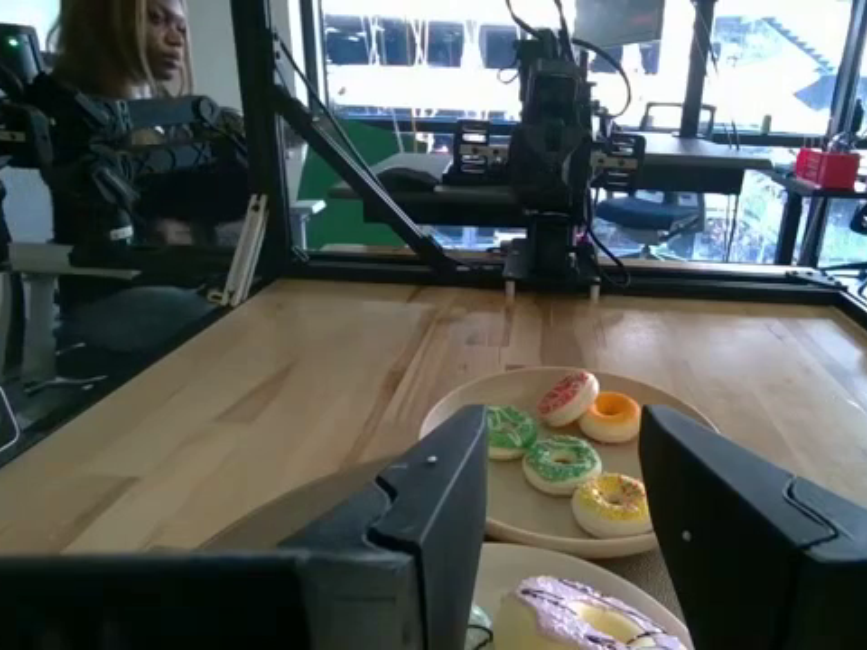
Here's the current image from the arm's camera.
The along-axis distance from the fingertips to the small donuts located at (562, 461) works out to 22 centimetres.
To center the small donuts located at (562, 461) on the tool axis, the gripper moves 2 centimetres right and 15 centimetres down.
